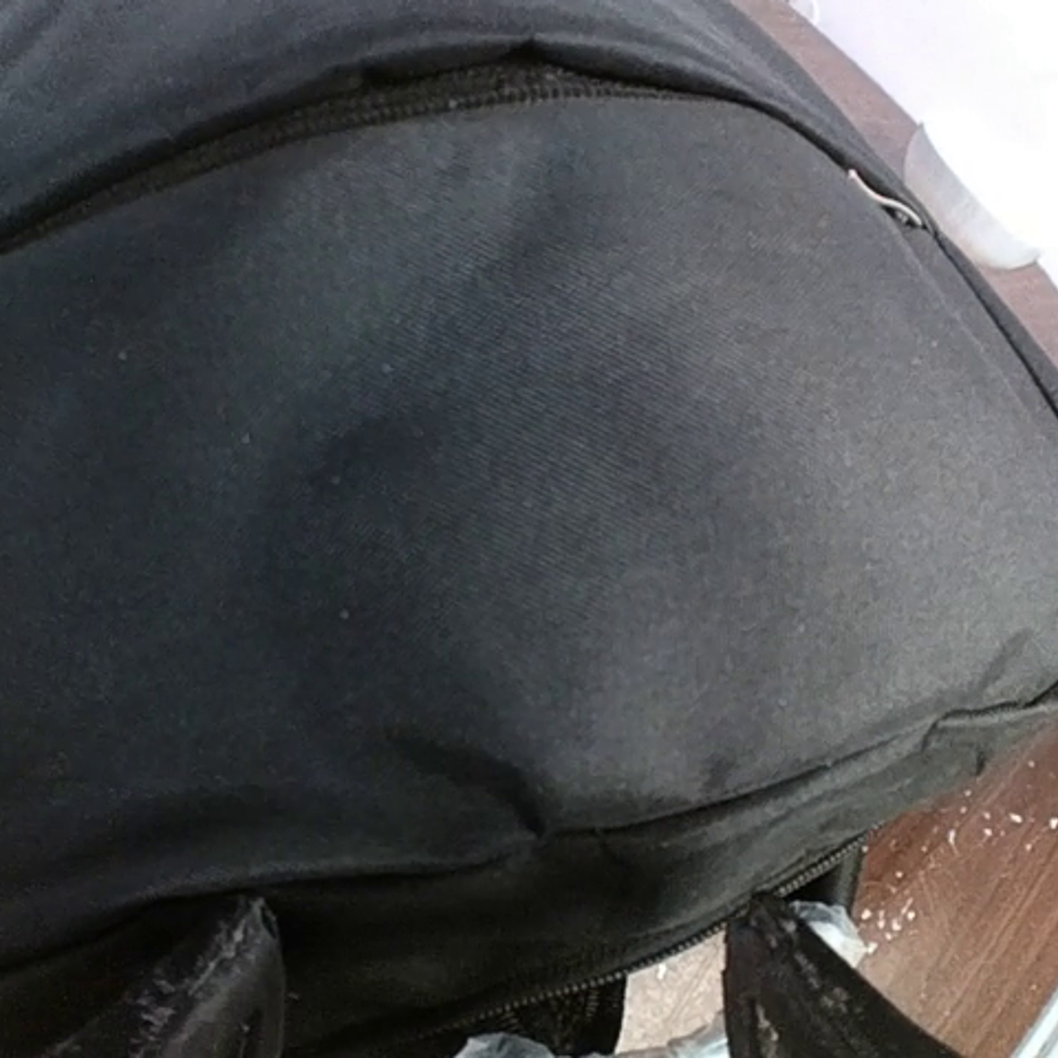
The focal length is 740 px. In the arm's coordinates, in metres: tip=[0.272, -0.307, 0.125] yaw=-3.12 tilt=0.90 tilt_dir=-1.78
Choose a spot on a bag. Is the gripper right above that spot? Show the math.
Bag: at (422, 490)
Where the gripper would land: (504, 935)
Error right in the image ≈ -0.018 m
Error up in the image ≈ 0.052 m
Image right, in the arm's axes = (cos(yaw), sin(yaw)) = (cos(-3.12), sin(-3.12)) = (-1.000, -0.022)
Image up, in the arm's axes = (-sin(yaw), cos(yaw)) = (0.022, -1.000)
Move = error right · image right + error up · image up = -0.018 · (-1.000, -0.022) + 0.052 · (0.022, -1.000) = (0.019, -0.052) m
Target = tip + move = (0.272, -0.307) + (0.019, -0.052) = (0.291, -0.359) m
Length of the move = √(0.019² + (-0.052)²) = 0.055 m
Lined up (within 0.02 m)? 0.055 ≥ 0.02, so no
